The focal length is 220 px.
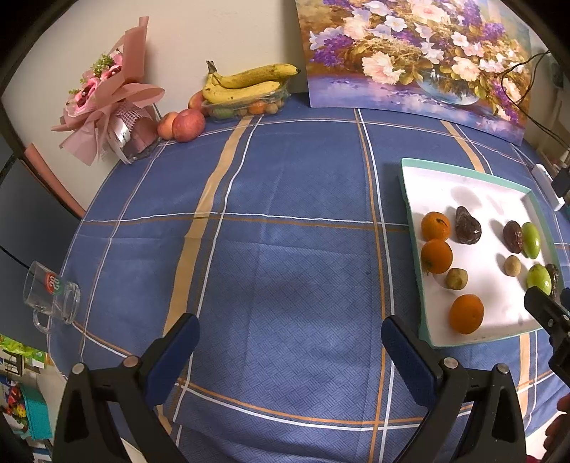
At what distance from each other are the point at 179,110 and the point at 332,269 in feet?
1.89

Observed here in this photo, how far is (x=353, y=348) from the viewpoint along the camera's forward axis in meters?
0.18

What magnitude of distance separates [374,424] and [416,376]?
13.3cm

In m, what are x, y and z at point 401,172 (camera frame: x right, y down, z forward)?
(0.142, -0.098, 0.236)

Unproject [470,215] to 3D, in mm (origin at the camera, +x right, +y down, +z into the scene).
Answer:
(214, -41, 189)

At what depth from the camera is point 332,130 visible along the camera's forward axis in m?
0.33

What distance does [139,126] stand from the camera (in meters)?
0.35

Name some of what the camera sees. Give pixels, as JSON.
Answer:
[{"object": "pink bouquet", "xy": [107, 95]}, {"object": "glass mug", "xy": [50, 294]}]

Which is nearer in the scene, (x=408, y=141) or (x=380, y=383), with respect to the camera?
(x=380, y=383)

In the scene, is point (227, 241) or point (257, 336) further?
point (227, 241)

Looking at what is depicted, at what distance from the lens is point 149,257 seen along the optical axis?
26.2 centimetres

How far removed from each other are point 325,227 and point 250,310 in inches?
4.76

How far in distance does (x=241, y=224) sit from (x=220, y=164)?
0.457 ft

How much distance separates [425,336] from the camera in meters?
0.15

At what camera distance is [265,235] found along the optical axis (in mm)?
248

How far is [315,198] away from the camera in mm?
263

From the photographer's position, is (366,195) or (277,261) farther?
(366,195)

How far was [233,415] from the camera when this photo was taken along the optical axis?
0.16 m
